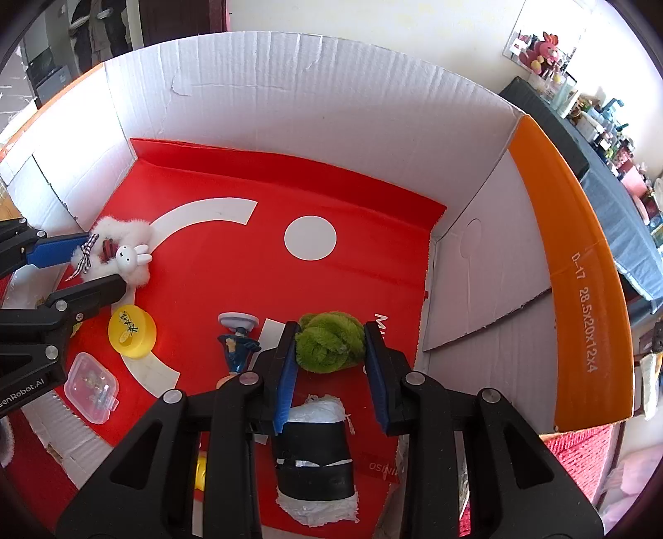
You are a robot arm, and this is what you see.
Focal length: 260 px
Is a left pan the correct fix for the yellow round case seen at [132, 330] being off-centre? Yes.
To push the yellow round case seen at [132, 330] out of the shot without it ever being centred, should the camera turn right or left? Right.
